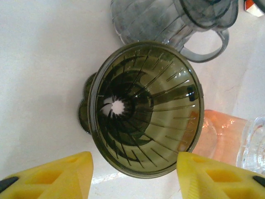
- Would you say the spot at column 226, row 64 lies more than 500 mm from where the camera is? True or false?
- false
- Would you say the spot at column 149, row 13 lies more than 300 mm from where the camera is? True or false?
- false
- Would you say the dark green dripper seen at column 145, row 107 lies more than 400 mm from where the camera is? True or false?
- false
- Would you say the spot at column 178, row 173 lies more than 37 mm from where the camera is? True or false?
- true
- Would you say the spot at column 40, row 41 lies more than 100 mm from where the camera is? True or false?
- true
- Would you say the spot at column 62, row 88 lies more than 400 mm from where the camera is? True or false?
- false
